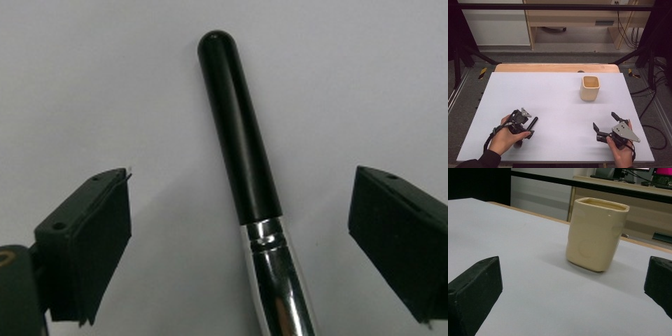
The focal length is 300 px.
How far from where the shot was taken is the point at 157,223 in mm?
126

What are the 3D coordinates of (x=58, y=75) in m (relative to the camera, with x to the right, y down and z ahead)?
(-0.077, -0.043, 0.137)

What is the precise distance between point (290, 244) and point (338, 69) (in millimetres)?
78

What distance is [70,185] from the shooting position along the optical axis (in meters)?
0.129

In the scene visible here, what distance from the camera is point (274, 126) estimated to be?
0.430 feet

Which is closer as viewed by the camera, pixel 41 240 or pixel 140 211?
pixel 41 240

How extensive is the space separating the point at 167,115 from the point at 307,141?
0.201 feet

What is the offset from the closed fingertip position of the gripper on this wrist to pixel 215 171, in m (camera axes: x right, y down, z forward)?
(-0.008, -0.006, 0.015)

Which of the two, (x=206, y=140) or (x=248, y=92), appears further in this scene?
(x=206, y=140)

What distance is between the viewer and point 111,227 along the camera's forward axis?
77 millimetres

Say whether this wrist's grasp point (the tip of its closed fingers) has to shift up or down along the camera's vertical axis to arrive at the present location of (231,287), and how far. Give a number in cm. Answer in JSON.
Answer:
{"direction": "down", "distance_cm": 4.0}

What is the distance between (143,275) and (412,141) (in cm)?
12.4

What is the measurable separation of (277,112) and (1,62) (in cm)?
13.2

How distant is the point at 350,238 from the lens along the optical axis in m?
0.123

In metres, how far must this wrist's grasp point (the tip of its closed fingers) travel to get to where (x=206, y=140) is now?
0.028

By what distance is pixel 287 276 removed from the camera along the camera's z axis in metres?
0.106

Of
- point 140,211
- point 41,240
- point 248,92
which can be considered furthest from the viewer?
point 140,211

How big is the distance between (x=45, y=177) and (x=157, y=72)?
6.8cm

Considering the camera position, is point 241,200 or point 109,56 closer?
point 241,200

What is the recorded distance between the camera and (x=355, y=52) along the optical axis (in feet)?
0.442

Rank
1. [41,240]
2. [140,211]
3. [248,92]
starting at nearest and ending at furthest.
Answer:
[41,240] → [248,92] → [140,211]

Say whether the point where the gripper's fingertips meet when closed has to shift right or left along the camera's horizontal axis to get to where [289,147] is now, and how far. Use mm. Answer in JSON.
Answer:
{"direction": "right", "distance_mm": 23}

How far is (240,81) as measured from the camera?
0.343 ft

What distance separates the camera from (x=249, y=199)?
112mm

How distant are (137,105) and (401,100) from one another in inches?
4.45

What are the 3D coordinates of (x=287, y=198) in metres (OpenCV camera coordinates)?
(0.026, 0.012, 0.127)

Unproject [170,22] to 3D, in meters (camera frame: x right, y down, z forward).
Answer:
(-0.025, -0.067, 0.139)
